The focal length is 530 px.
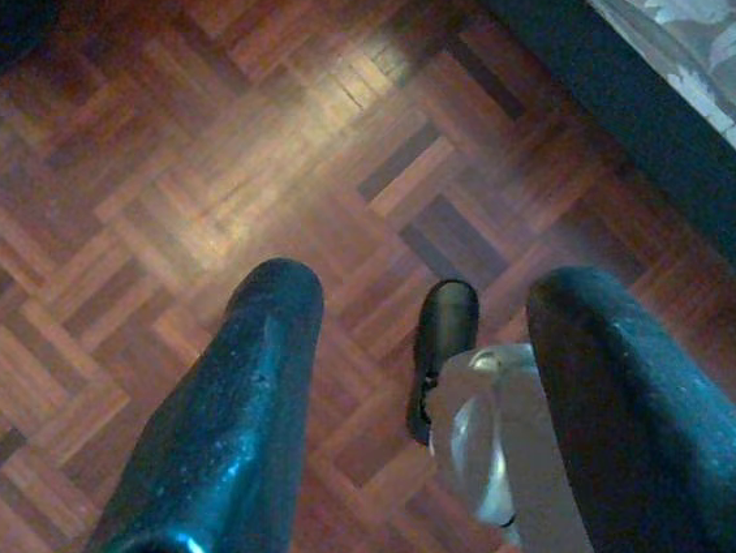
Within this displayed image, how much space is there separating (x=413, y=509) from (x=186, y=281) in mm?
401

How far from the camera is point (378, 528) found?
0.667 m

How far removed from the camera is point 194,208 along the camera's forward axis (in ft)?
2.151

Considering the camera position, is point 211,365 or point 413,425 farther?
point 413,425

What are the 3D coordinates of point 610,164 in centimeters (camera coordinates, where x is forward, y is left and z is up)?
(64.0, -30.3, 13.9)

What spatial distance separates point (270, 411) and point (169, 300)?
643 millimetres

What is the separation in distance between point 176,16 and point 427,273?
1.464 feet

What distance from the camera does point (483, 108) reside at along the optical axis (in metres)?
0.643

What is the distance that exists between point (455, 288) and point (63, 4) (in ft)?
1.956

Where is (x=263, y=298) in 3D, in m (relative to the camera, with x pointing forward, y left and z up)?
(0.081, 0.016, -0.003)

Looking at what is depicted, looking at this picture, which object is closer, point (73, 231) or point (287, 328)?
point (287, 328)

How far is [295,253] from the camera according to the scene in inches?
25.90

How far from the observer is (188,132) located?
2.142ft

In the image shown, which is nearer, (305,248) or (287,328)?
(287,328)

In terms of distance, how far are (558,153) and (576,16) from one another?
0.199 meters

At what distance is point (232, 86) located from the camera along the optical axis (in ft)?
2.130

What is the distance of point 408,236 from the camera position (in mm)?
653

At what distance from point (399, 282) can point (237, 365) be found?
59.3cm

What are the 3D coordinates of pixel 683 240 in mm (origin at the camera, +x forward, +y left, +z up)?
(642, -398, 45)

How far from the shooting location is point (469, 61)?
641mm

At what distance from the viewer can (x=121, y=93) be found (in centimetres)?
65.4
